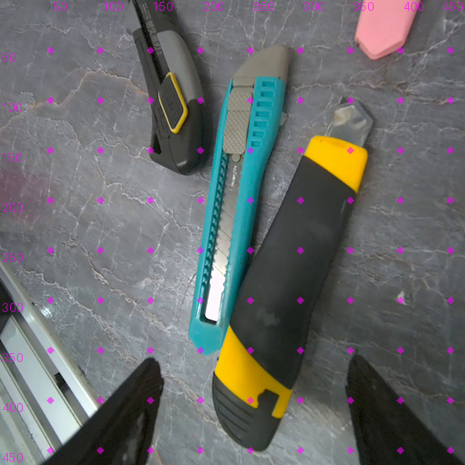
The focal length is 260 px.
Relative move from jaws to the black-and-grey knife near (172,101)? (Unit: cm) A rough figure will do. Left by 4 centimetres / up by 8 centimetres / forward by 9 centimetres.
